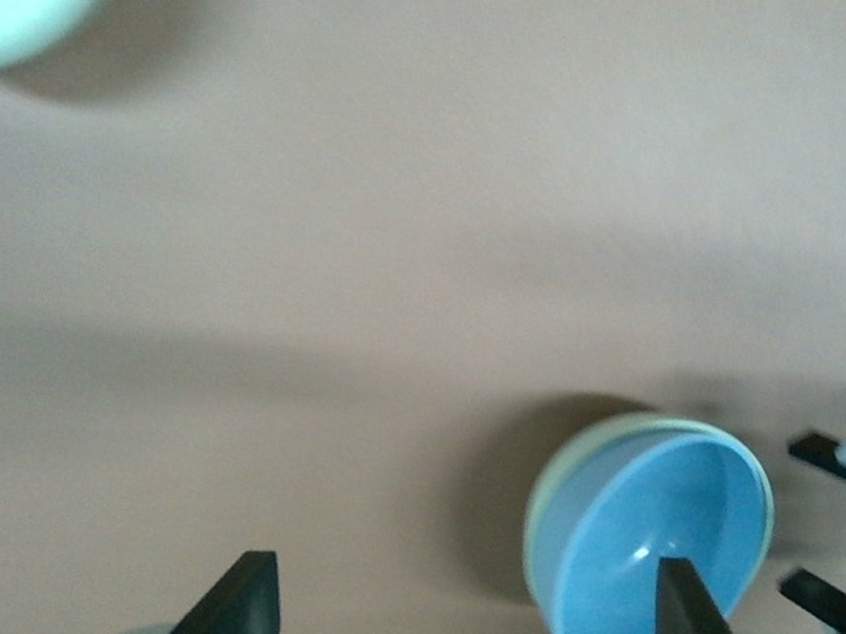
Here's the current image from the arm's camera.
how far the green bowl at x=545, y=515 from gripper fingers The fingertips are 15cm from the green bowl at x=545, y=515.
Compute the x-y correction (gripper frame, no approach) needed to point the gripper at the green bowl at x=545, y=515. To center the green bowl at x=545, y=515 on the tool axis, the gripper moves 3cm right and 3cm down.
